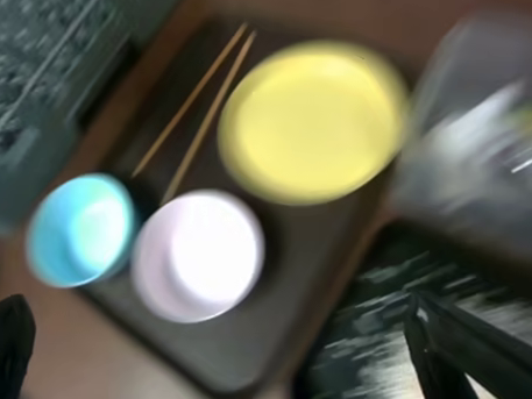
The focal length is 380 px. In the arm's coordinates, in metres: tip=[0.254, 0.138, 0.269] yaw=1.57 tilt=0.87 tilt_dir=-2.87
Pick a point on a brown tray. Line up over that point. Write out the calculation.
Brown tray: at (229, 351)
Spot straight below the gripper: (306, 340)
Error right in the picture ≈ -0.071 m
Error up in the picture ≈ -0.010 m
Picture right, in the arm's axes = (cos(yaw), sin(yaw)) = (cos(1.57), sin(1.57)) = (0.001, 1.000)
Picture up, in the arm's axes = (-sin(yaw), cos(yaw)) = (-1.000, 0.001)
Move = error right · picture right + error up · picture up = -0.071 · (0.001, 1.000) + (-0.010) · (-1.000, 0.001) = (0.010, -0.071) m
Target = tip + move = (0.254, 0.138) + (0.010, -0.071) = (0.264, 0.067) m
Length of the move = √(0.010² + (-0.071)²) = 0.072 m
Already lined up (within 0.02 m)? 0.072 ≥ 0.02, so no
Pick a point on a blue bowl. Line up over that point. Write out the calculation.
Blue bowl: at (82, 228)
Spot straight below the gripper: (306, 340)
Error right in the picture ≈ -0.249 m
Error up in the picture ≈ 0.123 m
Picture right, in the arm's axes = (cos(yaw), sin(yaw)) = (cos(1.57), sin(1.57)) = (0.001, 1.000)
Picture up, in the arm's axes = (-sin(yaw), cos(yaw)) = (-1.000, 0.001)
Move = error right · picture right + error up · picture up = -0.249 · (0.001, 1.000) + 0.123 · (-1.000, 0.001) = (-0.123, -0.249) m
Target = tip + move = (0.254, 0.138) + (-0.123, -0.249) = (0.131, -0.111) m
Length of the move = √((-0.123)² + (-0.249)²) = 0.278 m
Already lined up (within 0.02 m)? 0.278 ≥ 0.02, so no
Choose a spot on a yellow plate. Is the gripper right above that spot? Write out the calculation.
Yellow plate: at (314, 109)
Spot straight below the gripper: (306, 340)
Error right in the picture ≈ 0.030 m
Error up in the picture ≈ 0.239 m
Picture right, in the arm's axes = (cos(yaw), sin(yaw)) = (cos(1.57), sin(1.57)) = (0.001, 1.000)
Picture up, in the arm's axes = (-sin(yaw), cos(yaw)) = (-1.000, 0.001)
Move = error right · picture right + error up · picture up = 0.030 · (0.001, 1.000) + 0.239 · (-1.000, 0.001) = (-0.239, 0.030) m
Target = tip + move = (0.254, 0.138) + (-0.239, 0.030) = (0.015, 0.168) m
Length of the move = √((-0.239)² + 0.030²) = 0.241 m
Lined up (within 0.02 m)? 0.241 ≥ 0.02, so no
